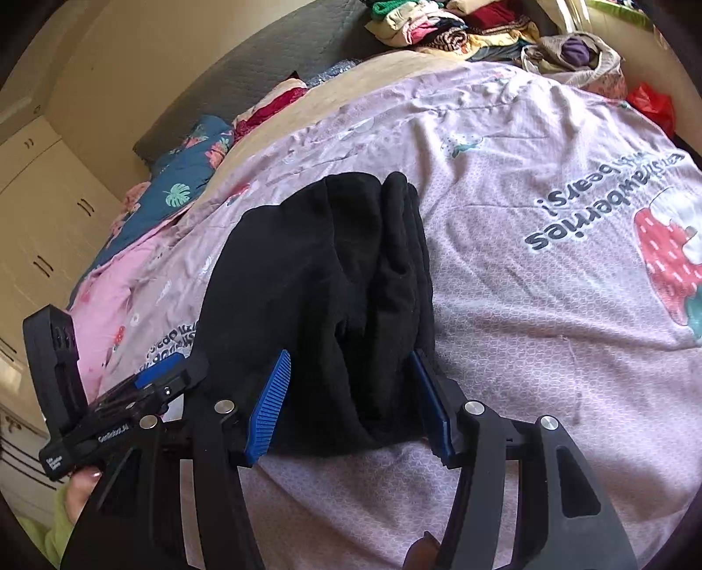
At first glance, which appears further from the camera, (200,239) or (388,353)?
(200,239)

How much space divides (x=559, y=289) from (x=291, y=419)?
0.581ft

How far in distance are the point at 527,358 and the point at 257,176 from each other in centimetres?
59.1

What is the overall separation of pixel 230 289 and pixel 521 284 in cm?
20.8

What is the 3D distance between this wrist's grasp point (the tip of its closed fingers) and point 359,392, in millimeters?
17

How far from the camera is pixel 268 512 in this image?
0.132 metres

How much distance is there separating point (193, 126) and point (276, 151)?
1680mm

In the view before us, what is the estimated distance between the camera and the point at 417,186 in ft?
0.831

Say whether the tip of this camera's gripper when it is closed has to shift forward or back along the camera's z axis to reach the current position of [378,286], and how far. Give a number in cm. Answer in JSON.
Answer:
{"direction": "forward", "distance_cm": 2.2}

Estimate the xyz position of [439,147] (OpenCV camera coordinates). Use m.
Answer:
(0.105, -0.162, 0.269)

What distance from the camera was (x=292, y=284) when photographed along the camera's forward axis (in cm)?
17.0

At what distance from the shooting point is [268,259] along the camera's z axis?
19.7 centimetres

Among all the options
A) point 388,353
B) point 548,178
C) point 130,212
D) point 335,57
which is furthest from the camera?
point 335,57

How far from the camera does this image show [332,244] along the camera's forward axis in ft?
0.586

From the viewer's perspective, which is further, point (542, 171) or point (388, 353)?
point (542, 171)

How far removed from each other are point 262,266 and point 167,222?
0.944 m

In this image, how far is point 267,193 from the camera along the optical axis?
448 millimetres

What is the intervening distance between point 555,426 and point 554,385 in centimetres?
5.8

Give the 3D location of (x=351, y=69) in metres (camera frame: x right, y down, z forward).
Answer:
(0.015, -1.189, 1.115)

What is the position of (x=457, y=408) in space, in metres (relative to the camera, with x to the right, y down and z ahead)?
(0.035, 0.039, 0.076)

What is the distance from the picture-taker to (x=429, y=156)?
0.872 ft

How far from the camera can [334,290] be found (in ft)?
0.493

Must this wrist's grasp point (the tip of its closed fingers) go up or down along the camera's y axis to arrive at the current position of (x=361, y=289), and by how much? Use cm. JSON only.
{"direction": "up", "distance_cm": 3.6}

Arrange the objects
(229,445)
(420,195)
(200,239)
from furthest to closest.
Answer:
(200,239) → (420,195) → (229,445)

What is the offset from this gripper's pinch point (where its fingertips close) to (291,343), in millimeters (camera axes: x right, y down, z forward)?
(-34, -4, 23)

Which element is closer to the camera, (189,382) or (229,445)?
(229,445)

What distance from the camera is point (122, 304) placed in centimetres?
66.2
